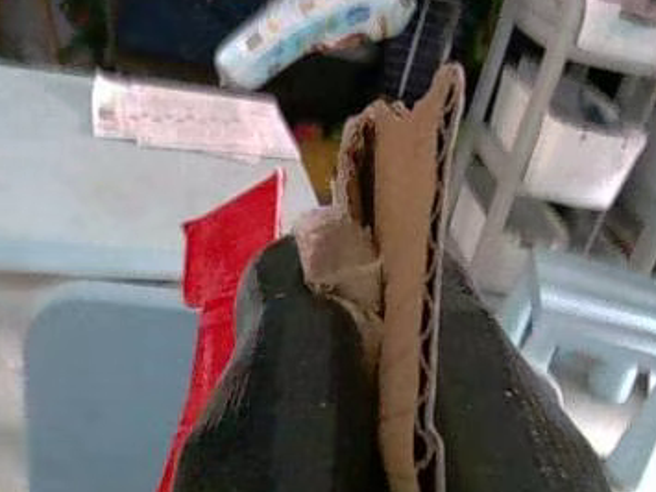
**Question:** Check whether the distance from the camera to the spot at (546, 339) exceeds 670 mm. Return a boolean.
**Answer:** True

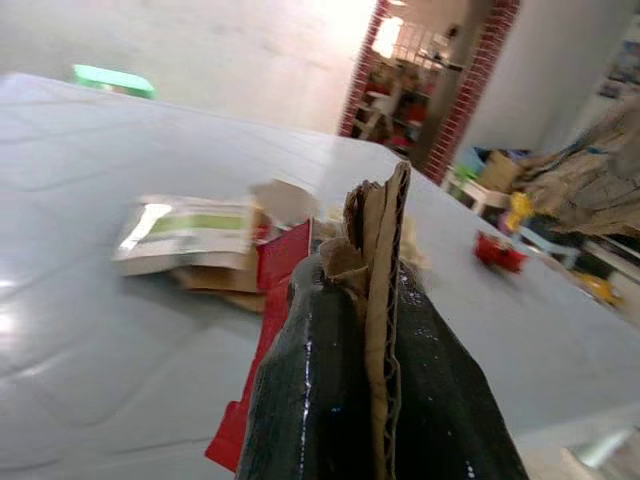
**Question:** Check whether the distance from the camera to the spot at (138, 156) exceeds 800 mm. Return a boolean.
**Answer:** False

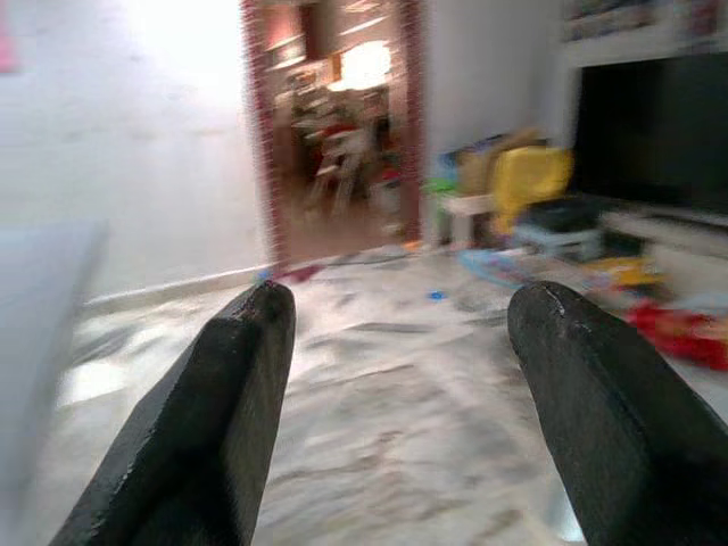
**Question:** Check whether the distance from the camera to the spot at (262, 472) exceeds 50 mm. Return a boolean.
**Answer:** True

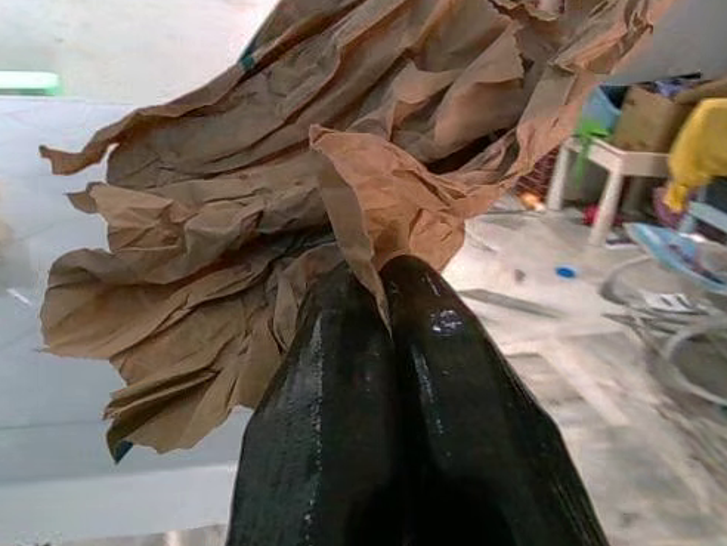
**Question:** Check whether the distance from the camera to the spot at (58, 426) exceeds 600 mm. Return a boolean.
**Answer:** False

